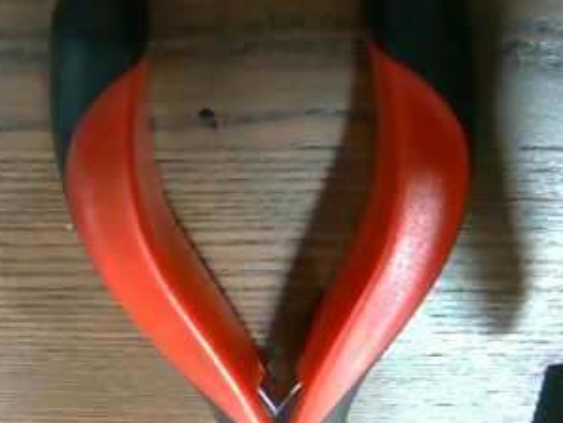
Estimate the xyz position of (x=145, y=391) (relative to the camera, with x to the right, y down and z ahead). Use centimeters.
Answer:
(-2.6, 3.4, 11.6)

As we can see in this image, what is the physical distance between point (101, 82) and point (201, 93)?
0.058 feet

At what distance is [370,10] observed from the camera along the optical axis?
0.221 ft

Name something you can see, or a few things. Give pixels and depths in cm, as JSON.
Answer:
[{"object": "pliers", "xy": [141, 226], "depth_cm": 7.8}]

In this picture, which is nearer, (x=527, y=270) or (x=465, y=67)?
(x=465, y=67)

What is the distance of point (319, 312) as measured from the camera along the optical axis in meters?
0.099

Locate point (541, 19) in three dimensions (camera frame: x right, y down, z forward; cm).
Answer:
(3.2, -2.4, 7.6)

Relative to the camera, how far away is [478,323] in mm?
107

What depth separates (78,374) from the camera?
11.3 cm

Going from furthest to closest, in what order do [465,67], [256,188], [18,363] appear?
1. [18,363]
2. [256,188]
3. [465,67]

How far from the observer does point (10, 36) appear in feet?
0.244

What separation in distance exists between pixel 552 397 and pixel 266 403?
0.143ft

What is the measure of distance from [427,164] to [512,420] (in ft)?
0.241

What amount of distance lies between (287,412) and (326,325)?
0.067 feet

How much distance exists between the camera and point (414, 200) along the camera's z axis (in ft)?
0.249

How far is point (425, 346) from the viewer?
11.0cm

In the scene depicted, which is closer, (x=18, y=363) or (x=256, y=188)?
(x=256, y=188)

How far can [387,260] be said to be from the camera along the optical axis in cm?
8.2
